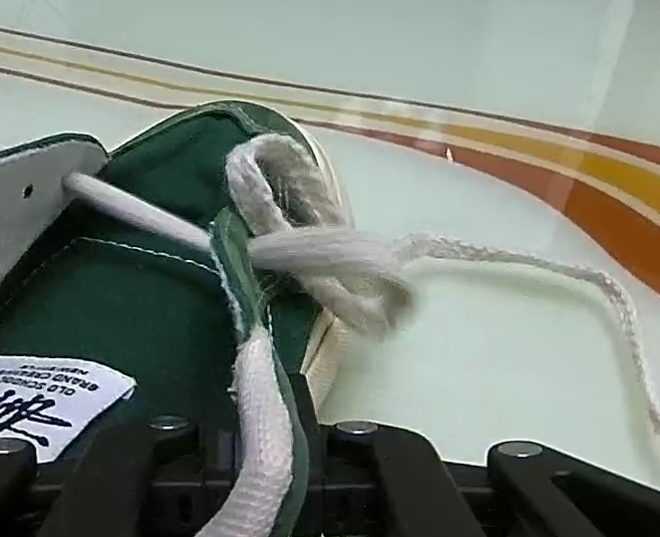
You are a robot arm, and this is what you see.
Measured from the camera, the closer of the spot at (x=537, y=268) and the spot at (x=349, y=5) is the spot at (x=537, y=268).
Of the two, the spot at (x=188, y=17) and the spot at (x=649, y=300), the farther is the spot at (x=188, y=17).
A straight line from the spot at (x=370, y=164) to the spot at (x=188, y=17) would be 8 in long.
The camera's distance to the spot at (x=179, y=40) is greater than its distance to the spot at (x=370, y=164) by 3 in.
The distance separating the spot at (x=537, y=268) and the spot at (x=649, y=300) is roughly 2 in.
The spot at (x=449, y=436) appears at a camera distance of 11 in.
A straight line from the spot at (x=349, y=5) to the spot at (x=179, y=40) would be 6 in long.
